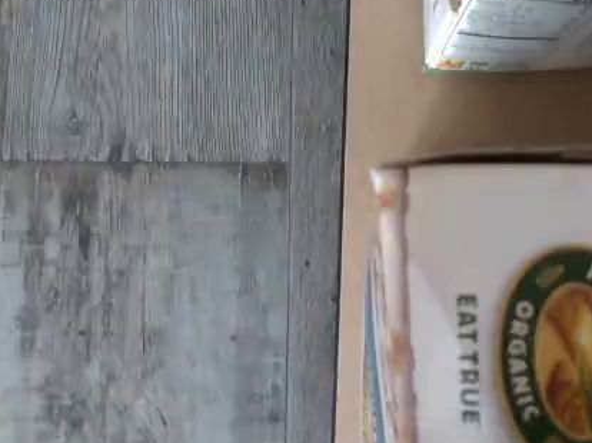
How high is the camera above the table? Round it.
32cm
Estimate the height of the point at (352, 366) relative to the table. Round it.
0cm
